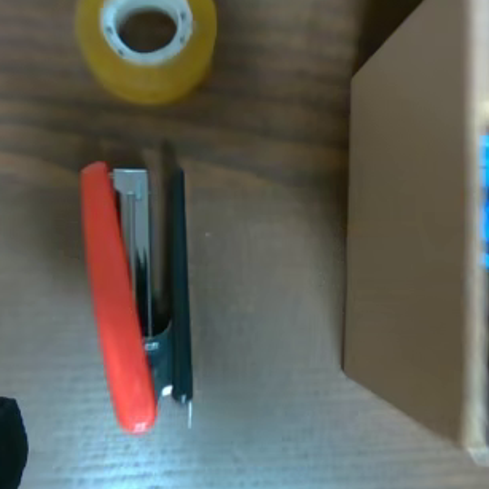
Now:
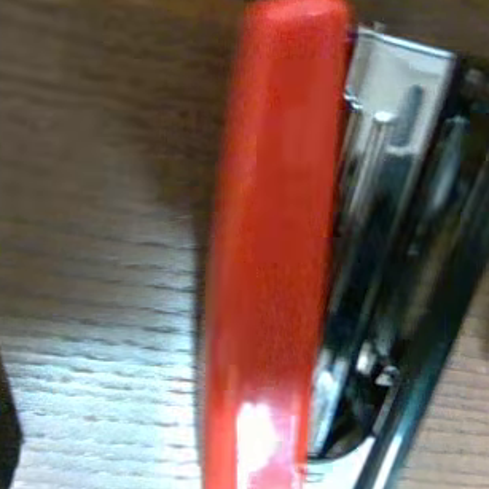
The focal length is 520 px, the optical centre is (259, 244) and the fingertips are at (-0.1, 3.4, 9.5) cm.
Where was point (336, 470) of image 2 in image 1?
[159, 339]
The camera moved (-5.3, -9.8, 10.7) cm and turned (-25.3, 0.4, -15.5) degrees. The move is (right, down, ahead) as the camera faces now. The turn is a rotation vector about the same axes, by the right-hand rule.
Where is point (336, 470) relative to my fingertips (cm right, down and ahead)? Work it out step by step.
In image 1: (159, 339)
Lens distortion: small
Without the rotation = (159, 339) rotated by (25.3, -0.4, 15.5) degrees = (162, 76)
Shift in y = 76 - 470 = -394 px
Pixels from centre = 76 - 244 = -168 px
Depth = (focal length · move down - pixels from centre · move ahead) / shift = (520 · (-9.8) - (-168) · 10.7) / (-394) = (-5096 - (-1797.6)) / (-394) = -3298.4 / (-394) = 8.4 cm
Right of the camera = (x - centre x) · depth / focal length = (336 - 259) · 8.4 / 520 = 1.2 cm
Down from the camera = (y - centre y) · depth / focal length = (470 - 244) · 8.4 / 520 = 3.7 cm
Offset = (right, down, depth) - fingertips = (1.2, 3.7, 8.4) - (-0.1, 3.4, 9.5) = (1.3, 0.3, -1.1) cm
Between the fingers? yes
